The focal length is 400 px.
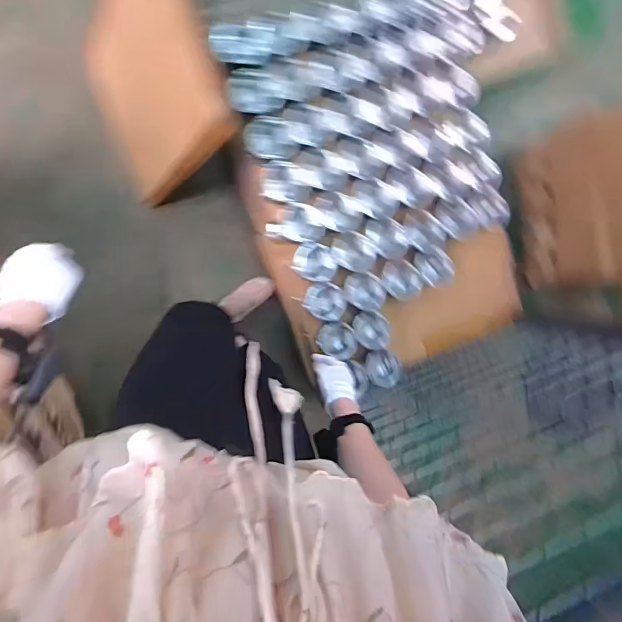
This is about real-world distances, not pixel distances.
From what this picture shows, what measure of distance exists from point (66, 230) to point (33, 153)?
0.829ft

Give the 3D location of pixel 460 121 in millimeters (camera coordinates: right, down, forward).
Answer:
(438, -557, 1187)

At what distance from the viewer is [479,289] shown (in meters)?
1.128

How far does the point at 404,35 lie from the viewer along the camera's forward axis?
1060mm

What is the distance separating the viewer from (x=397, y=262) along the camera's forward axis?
1.129m

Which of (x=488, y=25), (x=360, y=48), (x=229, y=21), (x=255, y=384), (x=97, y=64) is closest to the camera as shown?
(x=255, y=384)

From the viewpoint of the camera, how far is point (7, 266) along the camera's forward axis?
0.545m

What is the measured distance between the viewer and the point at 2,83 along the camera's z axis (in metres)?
1.203

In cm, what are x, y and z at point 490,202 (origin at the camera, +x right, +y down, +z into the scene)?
(51.2, -30.9, 115.4)

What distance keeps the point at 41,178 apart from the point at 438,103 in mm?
1281

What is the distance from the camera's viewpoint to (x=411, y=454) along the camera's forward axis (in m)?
0.772

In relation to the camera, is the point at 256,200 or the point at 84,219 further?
the point at 84,219

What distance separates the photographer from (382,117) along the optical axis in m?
1.076

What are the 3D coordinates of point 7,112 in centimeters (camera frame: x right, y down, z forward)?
(-92.4, -60.5, 123.4)

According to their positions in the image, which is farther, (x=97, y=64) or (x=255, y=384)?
(x=97, y=64)

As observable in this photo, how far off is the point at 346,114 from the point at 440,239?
422 mm

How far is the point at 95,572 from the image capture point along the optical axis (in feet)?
0.609

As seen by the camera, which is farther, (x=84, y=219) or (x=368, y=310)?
(x=84, y=219)

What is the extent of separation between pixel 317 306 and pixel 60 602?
0.957m

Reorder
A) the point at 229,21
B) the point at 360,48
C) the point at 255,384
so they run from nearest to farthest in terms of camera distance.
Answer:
the point at 255,384 < the point at 229,21 < the point at 360,48

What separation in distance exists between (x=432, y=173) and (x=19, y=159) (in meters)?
1.285

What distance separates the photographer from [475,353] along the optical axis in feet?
3.730

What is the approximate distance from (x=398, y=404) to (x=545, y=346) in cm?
39.5
